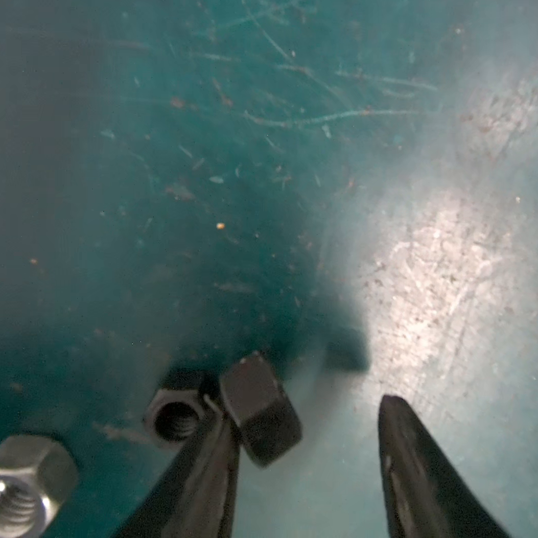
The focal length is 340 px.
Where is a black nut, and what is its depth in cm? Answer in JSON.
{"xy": [253, 396], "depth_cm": 8.8}
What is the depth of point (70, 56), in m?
0.080
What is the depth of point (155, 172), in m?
0.087
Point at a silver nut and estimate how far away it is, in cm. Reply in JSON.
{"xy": [15, 494], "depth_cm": 9.7}
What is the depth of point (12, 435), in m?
0.099
